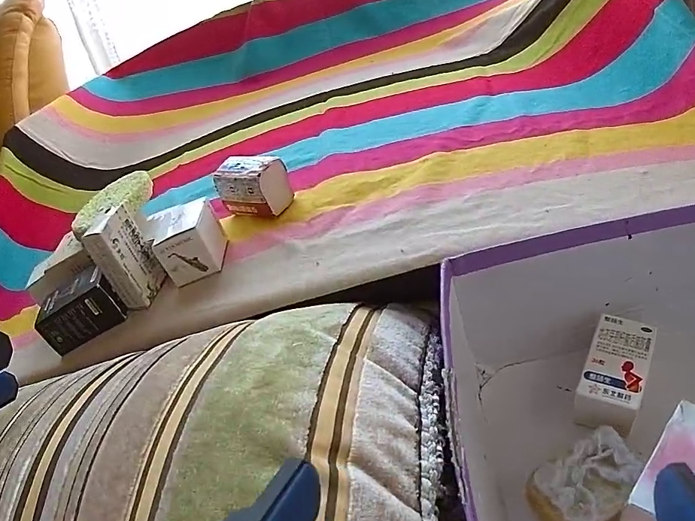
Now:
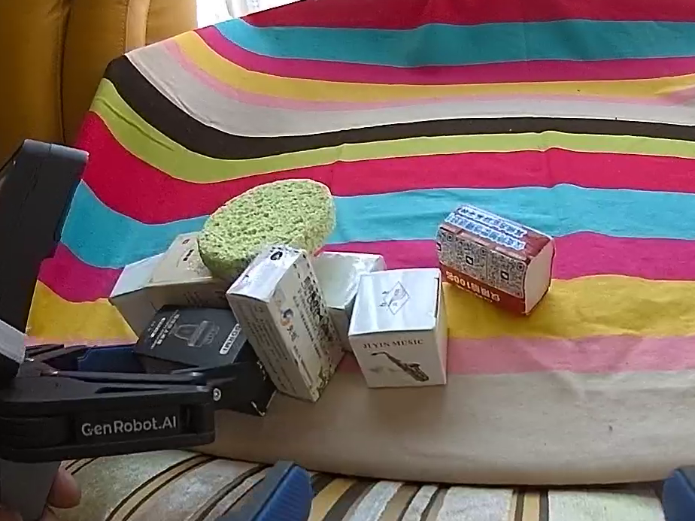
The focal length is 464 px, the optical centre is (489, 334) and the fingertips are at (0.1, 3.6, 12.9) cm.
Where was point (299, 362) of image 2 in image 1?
[130, 276]
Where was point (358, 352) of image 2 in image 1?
[160, 259]
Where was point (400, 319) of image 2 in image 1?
[177, 228]
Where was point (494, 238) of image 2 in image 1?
[243, 169]
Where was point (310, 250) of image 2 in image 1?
[129, 205]
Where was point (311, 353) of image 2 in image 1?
[138, 271]
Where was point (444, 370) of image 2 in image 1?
[219, 261]
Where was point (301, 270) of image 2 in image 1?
[121, 214]
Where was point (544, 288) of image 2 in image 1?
[289, 195]
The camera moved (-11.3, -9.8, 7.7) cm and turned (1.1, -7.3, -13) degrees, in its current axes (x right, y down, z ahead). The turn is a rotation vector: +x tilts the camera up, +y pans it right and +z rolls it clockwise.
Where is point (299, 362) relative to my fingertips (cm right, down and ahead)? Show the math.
Same point in image 1: (130, 276)
Lens distortion: too large to triangulate
Depth by eye ~ 19.5 cm
Right of the camera ~ -8.5 cm
Down from the camera ~ 1.3 cm
From the fingertips = (right, down, depth) - fingertips = (-8.5, 1.3, 19.5) - (0.1, 3.6, 12.9) = (-8.6, -2.3, 6.6) cm
Between the fingers? no
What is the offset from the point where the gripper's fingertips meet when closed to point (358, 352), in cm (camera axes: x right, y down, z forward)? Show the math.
Same point in image 1: (160, 259)
Lens distortion: too large to triangulate
Depth by eye ~ 20.0 cm
Right of the camera ~ -5.8 cm
Down from the camera ~ 0.8 cm
From the fingertips = (right, down, depth) - fingertips = (-5.8, 0.8, 20.0) - (0.1, 3.6, 12.9) = (-5.9, -2.8, 7.1) cm
Between the fingers? no
